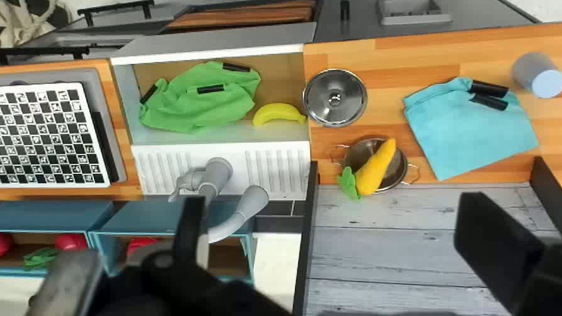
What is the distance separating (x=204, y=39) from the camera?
812 millimetres

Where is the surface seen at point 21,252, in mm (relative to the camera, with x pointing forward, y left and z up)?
(844, 487, -177)

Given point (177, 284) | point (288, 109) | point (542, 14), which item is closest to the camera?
point (177, 284)

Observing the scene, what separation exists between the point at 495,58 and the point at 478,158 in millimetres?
143

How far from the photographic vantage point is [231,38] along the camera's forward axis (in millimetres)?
799

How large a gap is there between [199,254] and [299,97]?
72.8cm

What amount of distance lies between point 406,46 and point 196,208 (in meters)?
0.581

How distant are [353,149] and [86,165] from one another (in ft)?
1.576

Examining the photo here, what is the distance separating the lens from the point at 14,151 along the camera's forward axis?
84.6cm

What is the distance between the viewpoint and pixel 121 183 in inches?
34.89

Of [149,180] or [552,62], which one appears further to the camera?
[149,180]

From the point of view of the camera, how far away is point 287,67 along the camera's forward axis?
2.670ft

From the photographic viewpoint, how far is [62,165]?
2.766ft

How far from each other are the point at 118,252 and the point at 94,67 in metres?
0.333

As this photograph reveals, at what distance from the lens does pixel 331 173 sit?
778mm

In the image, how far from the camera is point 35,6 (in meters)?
1.334

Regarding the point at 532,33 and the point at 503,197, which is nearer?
the point at 532,33

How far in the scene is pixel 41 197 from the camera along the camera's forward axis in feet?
3.072

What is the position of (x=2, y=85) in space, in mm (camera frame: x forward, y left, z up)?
(782, 485, 126)

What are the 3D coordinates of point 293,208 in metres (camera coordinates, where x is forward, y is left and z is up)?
(0.810, -0.021, -0.089)

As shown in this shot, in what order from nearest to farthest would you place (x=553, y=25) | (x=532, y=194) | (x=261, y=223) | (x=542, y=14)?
(x=553, y=25), (x=532, y=194), (x=261, y=223), (x=542, y=14)

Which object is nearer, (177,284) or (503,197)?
(177,284)

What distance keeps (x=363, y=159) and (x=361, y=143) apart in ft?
0.087
